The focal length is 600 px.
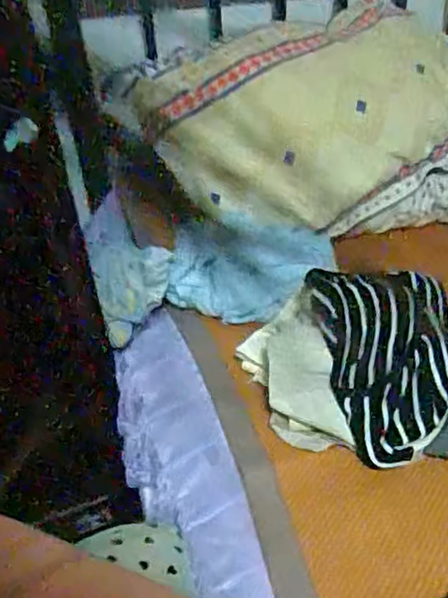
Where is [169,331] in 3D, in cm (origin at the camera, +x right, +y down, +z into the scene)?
(-8.4, 6.2, 96.7)

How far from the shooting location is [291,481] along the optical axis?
65.1cm

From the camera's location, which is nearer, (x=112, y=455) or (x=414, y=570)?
(x=414, y=570)

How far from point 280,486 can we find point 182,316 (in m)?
0.39

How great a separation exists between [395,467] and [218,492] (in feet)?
0.67

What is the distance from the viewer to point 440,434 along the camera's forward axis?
665 millimetres

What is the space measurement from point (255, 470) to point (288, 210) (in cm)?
56.5

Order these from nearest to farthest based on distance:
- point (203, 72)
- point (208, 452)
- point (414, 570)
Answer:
point (414, 570) < point (208, 452) < point (203, 72)

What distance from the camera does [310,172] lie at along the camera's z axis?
1.09 metres

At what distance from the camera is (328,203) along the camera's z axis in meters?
1.10

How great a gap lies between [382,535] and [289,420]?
18.4 centimetres

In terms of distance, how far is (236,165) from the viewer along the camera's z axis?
3.664 feet

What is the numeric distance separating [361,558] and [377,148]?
0.72m

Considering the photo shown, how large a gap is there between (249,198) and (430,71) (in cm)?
35.8

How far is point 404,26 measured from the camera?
1.18m

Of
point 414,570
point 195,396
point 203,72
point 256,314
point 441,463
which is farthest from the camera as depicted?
point 203,72

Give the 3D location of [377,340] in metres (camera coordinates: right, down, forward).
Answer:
(0.184, 0.055, 0.713)

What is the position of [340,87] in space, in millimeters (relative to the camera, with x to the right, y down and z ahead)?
(190, -315, 1052)

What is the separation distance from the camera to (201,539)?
61.8cm

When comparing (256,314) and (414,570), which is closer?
(414,570)

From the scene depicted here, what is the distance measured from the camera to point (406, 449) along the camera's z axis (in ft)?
2.12

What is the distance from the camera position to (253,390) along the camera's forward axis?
0.79 metres

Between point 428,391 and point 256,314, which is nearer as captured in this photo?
point 428,391
